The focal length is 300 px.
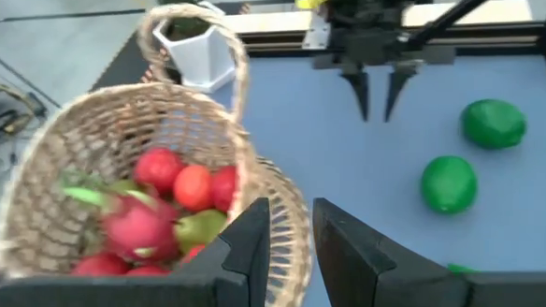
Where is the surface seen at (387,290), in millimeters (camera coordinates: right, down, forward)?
(22, 26, 58)

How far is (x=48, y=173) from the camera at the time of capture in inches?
13.72

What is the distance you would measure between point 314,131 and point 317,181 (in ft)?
0.340

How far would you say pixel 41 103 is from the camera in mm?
2282

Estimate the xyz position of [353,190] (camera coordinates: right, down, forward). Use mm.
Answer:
(125, 57, 471)

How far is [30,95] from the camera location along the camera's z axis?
2311 mm

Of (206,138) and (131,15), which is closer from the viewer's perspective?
(206,138)

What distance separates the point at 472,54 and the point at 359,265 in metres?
0.660

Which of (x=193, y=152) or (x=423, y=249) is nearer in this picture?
(x=423, y=249)

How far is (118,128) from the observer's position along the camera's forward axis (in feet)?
1.400

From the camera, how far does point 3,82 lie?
2492mm

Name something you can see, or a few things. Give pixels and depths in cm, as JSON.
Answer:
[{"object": "green pear", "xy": [201, 228], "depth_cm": 38.5}]

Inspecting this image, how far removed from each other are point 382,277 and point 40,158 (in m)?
0.398

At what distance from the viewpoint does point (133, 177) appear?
0.483 m

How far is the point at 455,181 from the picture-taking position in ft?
1.259

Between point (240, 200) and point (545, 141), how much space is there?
46.9 centimetres

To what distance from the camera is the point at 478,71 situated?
1.824 feet

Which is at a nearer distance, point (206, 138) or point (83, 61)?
point (206, 138)
